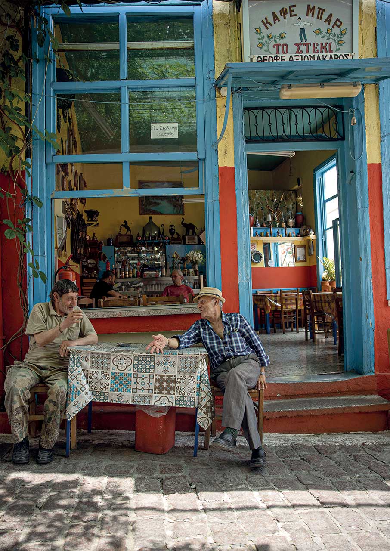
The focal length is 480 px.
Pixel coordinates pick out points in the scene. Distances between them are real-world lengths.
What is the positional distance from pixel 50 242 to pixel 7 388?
5.49ft

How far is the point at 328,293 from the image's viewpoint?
8156 mm

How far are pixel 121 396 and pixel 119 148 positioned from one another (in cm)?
269

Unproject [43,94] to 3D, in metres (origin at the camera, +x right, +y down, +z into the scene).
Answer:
(-1.58, -1.89, 5.02)

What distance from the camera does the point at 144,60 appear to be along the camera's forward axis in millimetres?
5254

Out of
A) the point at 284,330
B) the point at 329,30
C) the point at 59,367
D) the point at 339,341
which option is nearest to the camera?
the point at 59,367

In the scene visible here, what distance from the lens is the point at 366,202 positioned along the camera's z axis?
5250mm

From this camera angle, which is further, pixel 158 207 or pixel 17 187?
pixel 158 207

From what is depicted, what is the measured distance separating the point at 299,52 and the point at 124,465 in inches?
173

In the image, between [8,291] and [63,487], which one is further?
[8,291]

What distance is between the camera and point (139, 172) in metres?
6.04

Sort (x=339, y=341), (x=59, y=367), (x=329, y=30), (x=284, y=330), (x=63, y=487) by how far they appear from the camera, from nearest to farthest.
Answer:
(x=63, y=487) < (x=59, y=367) < (x=329, y=30) < (x=339, y=341) < (x=284, y=330)

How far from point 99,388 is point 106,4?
4013mm

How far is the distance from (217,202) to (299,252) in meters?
8.03

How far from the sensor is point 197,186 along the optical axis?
16.9 ft

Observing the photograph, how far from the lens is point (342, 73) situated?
15.9ft

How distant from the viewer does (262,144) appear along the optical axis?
18.0ft

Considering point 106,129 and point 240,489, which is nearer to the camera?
point 240,489

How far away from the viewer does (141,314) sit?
4996 mm

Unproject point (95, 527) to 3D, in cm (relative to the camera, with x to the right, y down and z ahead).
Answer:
(-57, 145, 276)

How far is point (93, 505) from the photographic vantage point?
9.99ft

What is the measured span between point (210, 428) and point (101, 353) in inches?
45.3

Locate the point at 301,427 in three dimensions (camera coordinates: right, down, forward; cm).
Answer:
(104, 149, 472)
